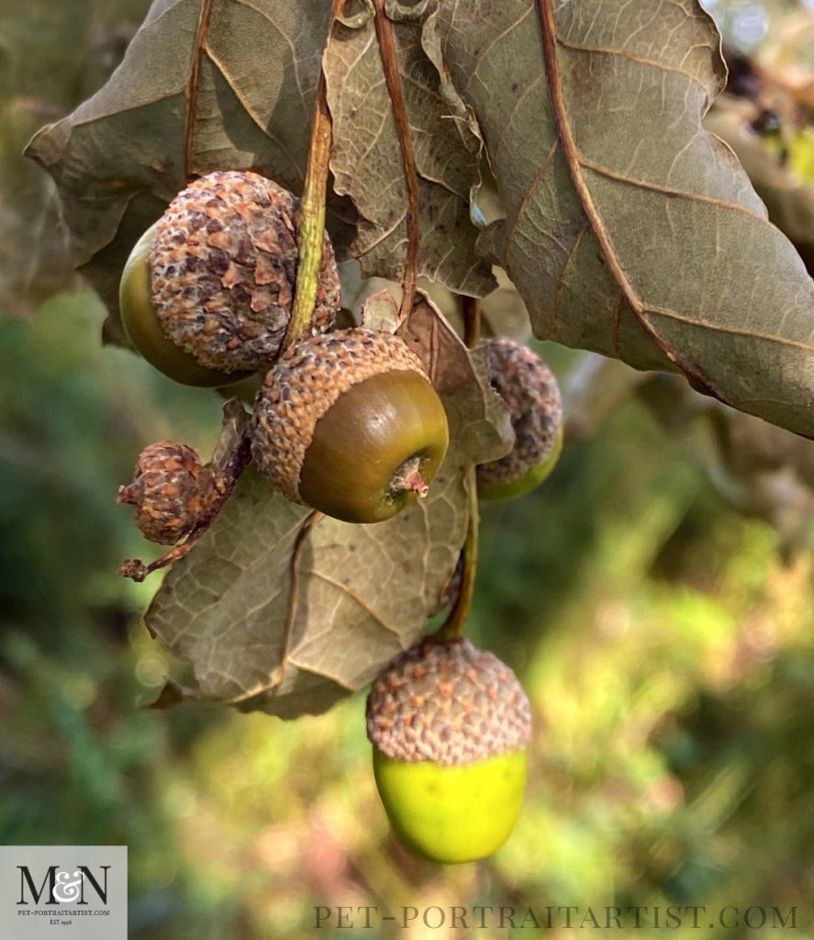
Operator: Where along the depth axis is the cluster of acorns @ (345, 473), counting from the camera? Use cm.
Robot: 12.3 centimetres
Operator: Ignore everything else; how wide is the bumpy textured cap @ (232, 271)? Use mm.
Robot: 19 millimetres
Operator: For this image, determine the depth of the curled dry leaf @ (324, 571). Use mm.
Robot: 162 millimetres
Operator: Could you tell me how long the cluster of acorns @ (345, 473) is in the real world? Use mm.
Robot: 67 millimetres
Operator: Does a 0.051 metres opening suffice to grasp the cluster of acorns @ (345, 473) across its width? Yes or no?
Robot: Yes
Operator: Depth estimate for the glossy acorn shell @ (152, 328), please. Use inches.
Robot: 5.2 inches
